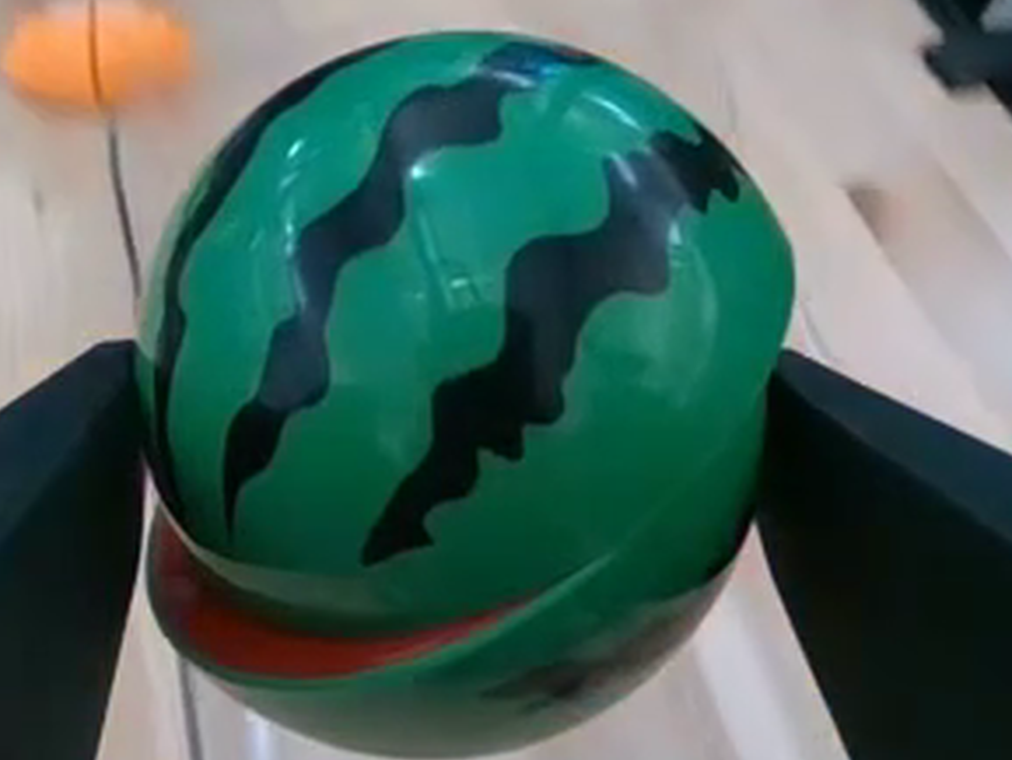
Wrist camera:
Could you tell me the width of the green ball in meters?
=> Close to 0.051 meters.
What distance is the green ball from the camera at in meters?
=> 0.084 meters.
